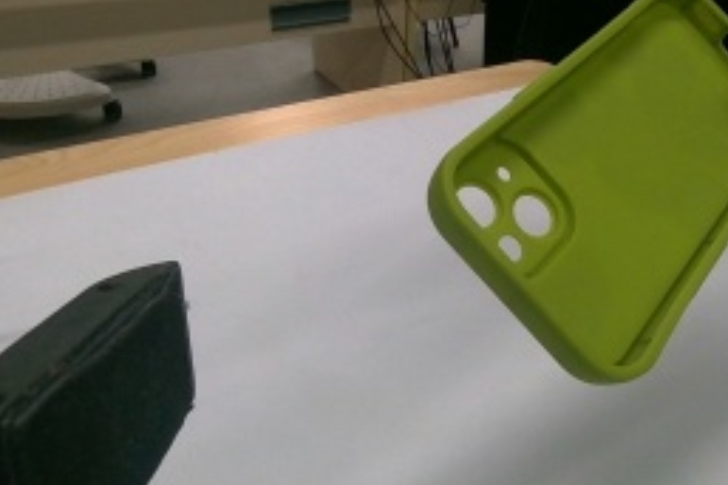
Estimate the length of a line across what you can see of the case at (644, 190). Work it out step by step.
Physical span: about 7.5 cm
Opposite edges: (541, 78), (713, 266)
Apparent span = sqrt((713 - 541)^2 + (266 - 78)^2) = 255 px
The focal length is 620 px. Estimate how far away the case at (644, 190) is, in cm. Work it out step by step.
Depth = focal length * physical span / apparent span = 620 * 7.5 / 255 = 18.2 cm
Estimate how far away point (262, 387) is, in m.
0.271
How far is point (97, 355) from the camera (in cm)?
6.9
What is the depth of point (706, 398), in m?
0.281
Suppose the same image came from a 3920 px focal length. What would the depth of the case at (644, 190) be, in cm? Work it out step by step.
Depth = focal length * physical span / apparent span = 3920 * 7.5 / 255 = 115.3 cm
